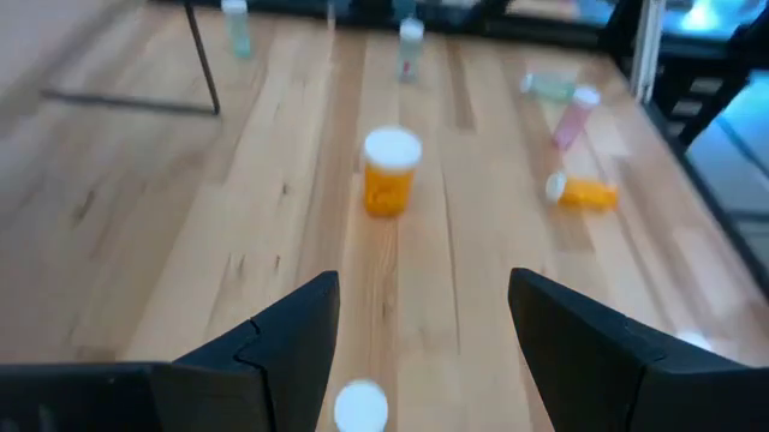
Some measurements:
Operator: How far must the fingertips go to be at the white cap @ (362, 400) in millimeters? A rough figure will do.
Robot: 109 mm
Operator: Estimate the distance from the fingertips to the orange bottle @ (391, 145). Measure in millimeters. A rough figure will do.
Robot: 207 mm
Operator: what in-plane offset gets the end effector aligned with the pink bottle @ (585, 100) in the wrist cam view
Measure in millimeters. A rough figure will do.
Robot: right 188 mm, then up 36 mm
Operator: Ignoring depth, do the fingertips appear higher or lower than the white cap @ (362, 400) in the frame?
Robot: higher
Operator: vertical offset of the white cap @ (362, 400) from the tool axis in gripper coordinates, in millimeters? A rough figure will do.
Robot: down 93 mm
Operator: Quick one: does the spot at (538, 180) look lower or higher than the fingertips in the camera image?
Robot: higher
